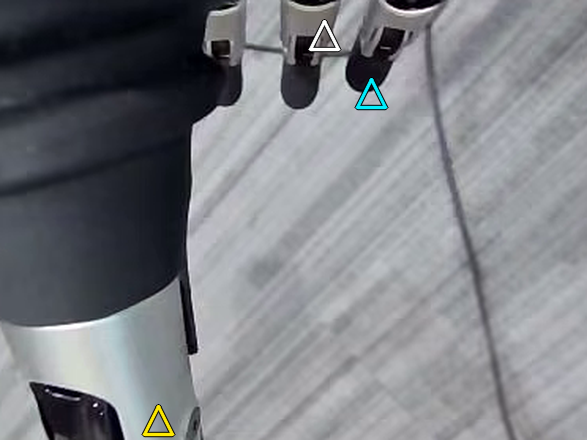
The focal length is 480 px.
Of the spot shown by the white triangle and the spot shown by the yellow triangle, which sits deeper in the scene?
the spot shown by the white triangle
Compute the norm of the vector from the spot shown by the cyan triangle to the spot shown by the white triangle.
43.9 centimetres
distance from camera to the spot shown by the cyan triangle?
57.8 centimetres
